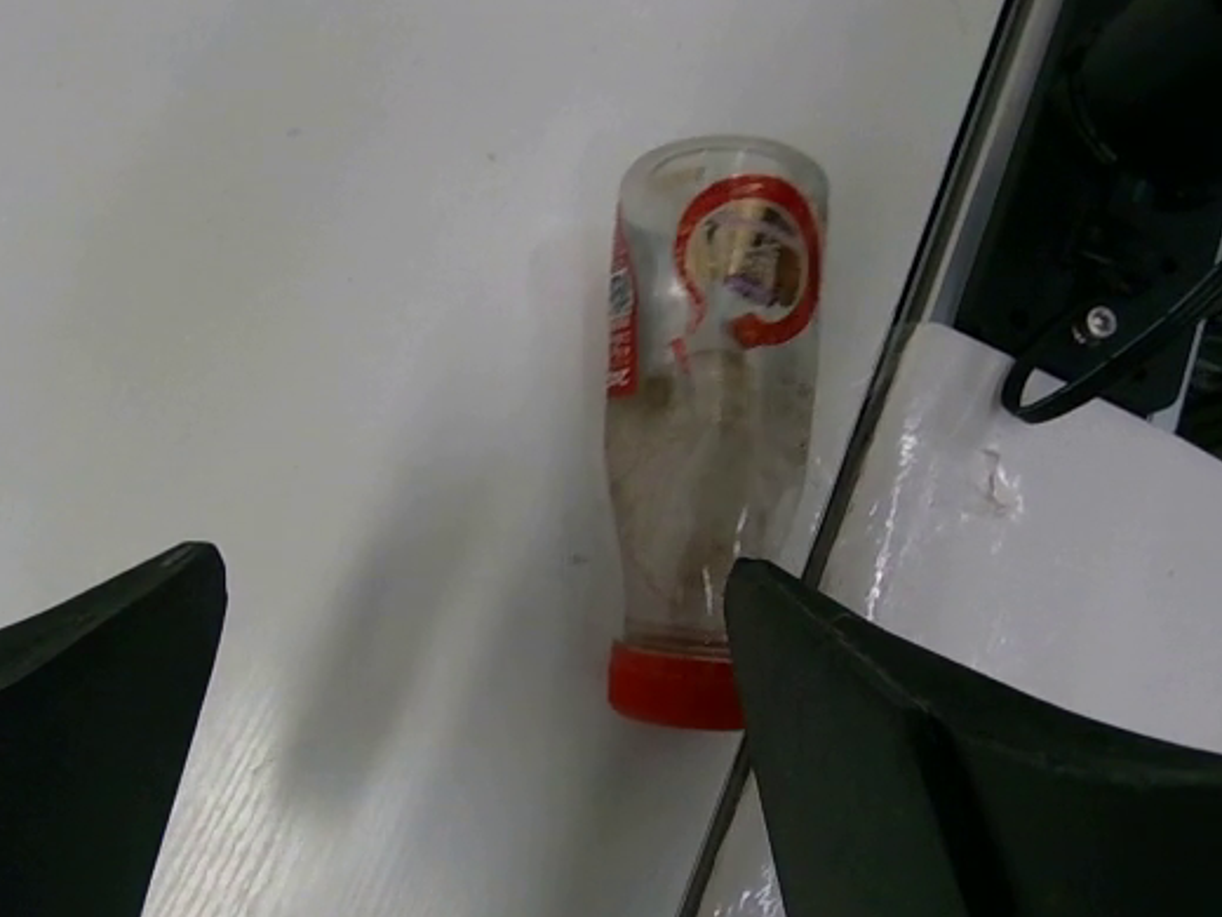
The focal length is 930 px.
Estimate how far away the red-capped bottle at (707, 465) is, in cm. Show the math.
Physical size ≈ 15.0 cm
Endpoints: (695, 727), (723, 138)
Size in the image = √((723 - 695)² + (727 - 138)²) = 590 px
Distance = focal length × physical size / size in the image = 930 × 15.0 / 590 = 23.6 cm
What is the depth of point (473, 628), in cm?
25.8
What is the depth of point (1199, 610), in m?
0.276
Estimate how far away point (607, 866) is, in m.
0.246
